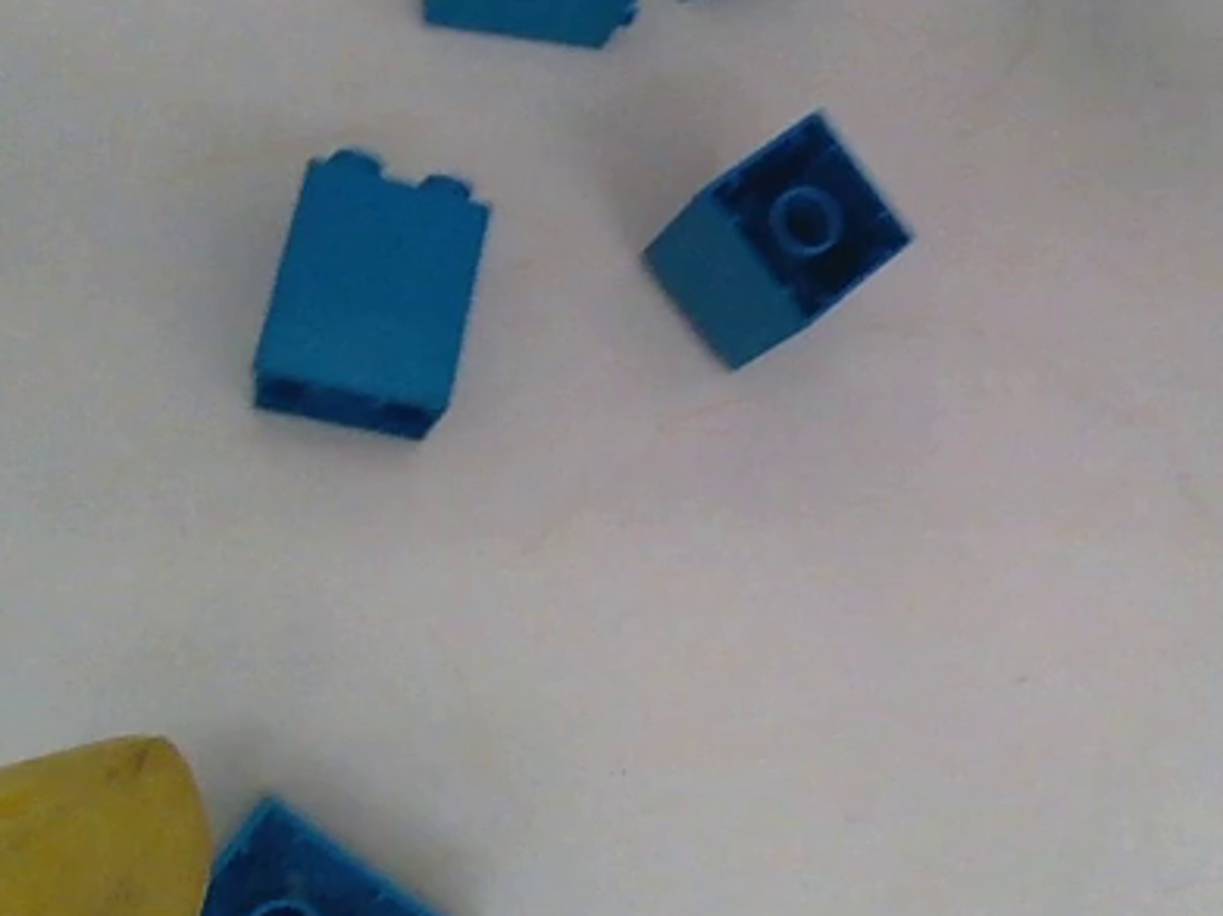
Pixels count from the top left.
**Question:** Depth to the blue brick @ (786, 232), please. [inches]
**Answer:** Looking through the camera, the blue brick @ (786, 232) is about 9.4 in away.

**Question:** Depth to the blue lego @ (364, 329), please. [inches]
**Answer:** Looking through the camera, the blue lego @ (364, 329) is about 8.0 in away.

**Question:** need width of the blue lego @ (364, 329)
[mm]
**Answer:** Side to side, the width of the blue lego @ (364, 329) is about 30 mm.

